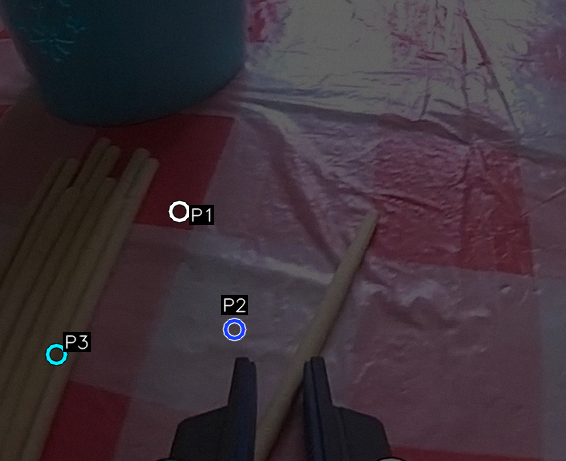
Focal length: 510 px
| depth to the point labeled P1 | 0.168 m |
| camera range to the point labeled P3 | 0.133 m |
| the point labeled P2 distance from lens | 0.140 m |
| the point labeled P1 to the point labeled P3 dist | 0.062 m |
